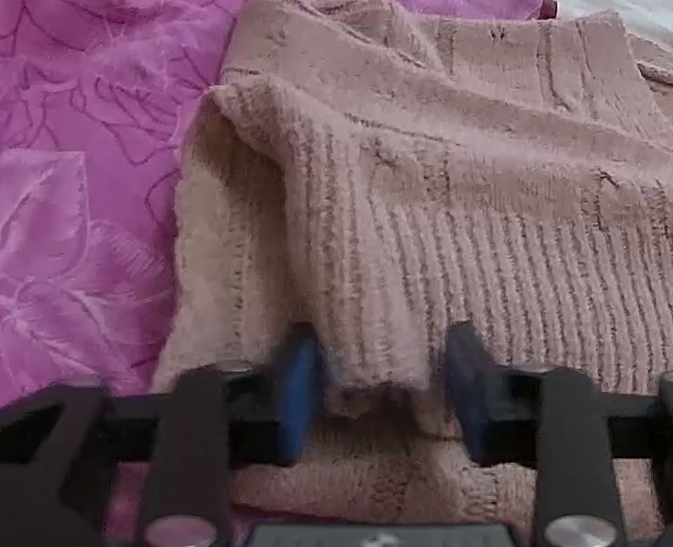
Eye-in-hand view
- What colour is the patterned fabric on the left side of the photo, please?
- Pinkish purple
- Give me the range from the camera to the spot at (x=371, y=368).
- Approximately 5.6 inches.
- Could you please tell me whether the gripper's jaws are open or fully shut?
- Open
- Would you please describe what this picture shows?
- A dark two-fingered gripper is positioned over a beige-pink knitted garment lying on purple fabric with a leafy, floral pattern.
